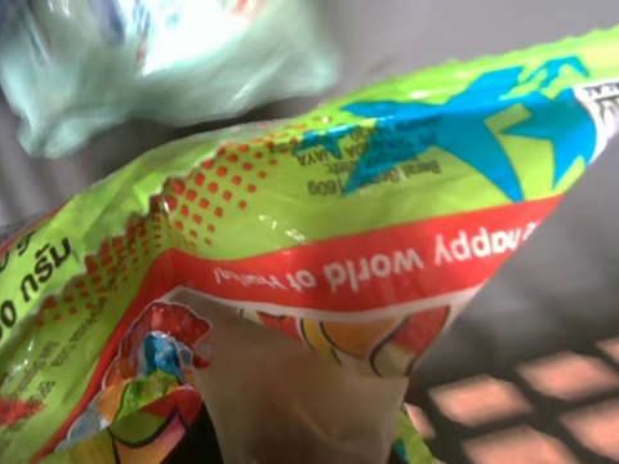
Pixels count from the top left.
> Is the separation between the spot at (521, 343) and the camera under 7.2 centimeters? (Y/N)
N.
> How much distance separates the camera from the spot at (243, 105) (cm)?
12 centimeters.
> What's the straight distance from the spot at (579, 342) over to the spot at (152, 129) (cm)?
18 centimeters.
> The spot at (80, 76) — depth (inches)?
3 inches.
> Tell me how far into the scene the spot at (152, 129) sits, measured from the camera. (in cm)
12 centimeters.
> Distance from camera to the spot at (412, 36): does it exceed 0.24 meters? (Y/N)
N.
